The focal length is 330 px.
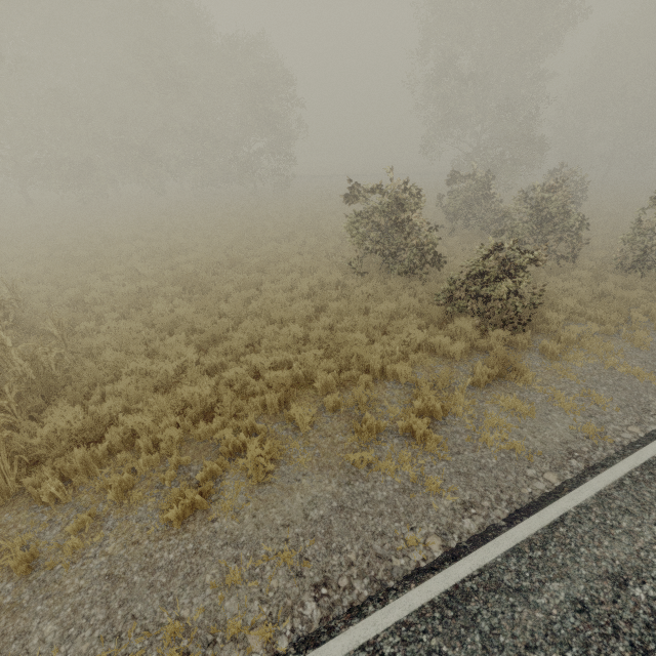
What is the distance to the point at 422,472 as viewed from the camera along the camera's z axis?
523 centimetres

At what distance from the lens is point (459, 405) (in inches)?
262

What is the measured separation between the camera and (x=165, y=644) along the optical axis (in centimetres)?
342

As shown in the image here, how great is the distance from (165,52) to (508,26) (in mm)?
24931

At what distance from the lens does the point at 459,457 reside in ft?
18.2

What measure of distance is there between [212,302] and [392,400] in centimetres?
628

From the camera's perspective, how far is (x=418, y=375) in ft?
24.8

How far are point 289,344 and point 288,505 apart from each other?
13.5 ft

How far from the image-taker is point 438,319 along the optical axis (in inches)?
388

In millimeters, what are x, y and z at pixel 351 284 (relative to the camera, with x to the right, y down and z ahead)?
(828, -1564, 11773)

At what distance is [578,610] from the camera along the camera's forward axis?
140 inches

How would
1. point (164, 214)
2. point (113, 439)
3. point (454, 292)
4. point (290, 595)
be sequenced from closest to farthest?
point (290, 595), point (113, 439), point (454, 292), point (164, 214)

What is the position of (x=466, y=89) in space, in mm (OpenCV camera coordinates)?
(10679, -18323, 25219)

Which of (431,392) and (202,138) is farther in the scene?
(202,138)

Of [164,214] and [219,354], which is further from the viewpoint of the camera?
[164,214]

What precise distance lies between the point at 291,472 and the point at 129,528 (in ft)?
7.63

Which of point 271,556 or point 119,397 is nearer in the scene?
point 271,556

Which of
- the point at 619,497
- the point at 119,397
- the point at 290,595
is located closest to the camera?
the point at 290,595

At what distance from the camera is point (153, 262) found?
14.0 meters

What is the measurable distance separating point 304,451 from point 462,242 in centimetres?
1519

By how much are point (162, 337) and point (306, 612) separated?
7522 millimetres

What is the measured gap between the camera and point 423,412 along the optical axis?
20.9ft
